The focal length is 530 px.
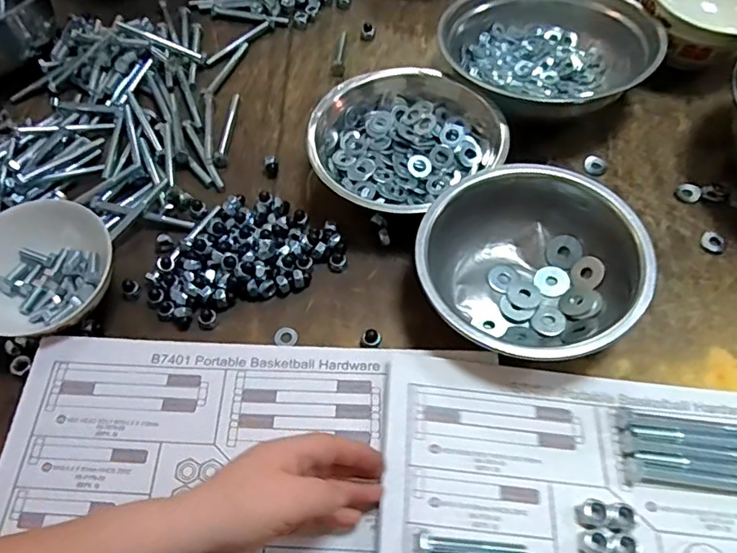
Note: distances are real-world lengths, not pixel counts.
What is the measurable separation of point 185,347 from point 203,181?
20.2cm

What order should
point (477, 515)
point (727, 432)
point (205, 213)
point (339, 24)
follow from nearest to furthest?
point (477, 515)
point (727, 432)
point (205, 213)
point (339, 24)

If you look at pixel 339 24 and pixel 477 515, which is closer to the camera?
pixel 477 515

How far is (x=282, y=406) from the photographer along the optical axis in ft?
1.346

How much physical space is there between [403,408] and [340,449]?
80mm

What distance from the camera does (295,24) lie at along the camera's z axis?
71.4 centimetres

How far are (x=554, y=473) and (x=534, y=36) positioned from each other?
51.4 centimetres

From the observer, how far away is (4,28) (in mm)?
618

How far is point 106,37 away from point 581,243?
1.930ft

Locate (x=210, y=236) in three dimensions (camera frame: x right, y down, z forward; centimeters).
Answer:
(-15.2, -3.7, 49.9)

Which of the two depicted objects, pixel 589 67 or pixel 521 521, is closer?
pixel 521 521

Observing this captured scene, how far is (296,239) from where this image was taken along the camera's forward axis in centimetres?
50.8

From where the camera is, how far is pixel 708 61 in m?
0.603

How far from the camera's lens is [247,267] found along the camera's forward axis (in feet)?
1.563

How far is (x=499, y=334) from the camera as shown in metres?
0.458

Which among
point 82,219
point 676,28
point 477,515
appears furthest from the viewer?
point 676,28

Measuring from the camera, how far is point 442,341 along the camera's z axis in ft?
1.442

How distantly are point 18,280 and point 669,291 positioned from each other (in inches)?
22.93

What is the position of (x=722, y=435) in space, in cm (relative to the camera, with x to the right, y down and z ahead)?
(25.7, 11.8, 40.1)

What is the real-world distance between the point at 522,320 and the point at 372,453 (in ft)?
0.644

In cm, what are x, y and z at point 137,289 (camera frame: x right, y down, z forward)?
(-21.9, 1.4, 48.6)

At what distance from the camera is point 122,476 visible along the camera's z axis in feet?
1.233

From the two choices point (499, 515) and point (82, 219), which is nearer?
point (499, 515)
